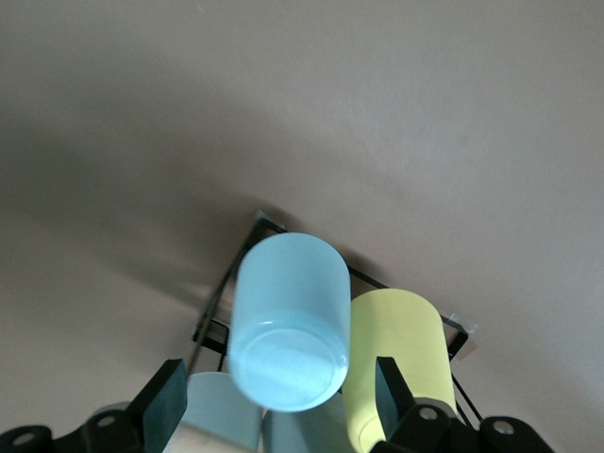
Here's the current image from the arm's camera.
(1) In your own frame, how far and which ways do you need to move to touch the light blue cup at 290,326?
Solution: 0.004 m right; 0.018 m up; 0.005 m forward
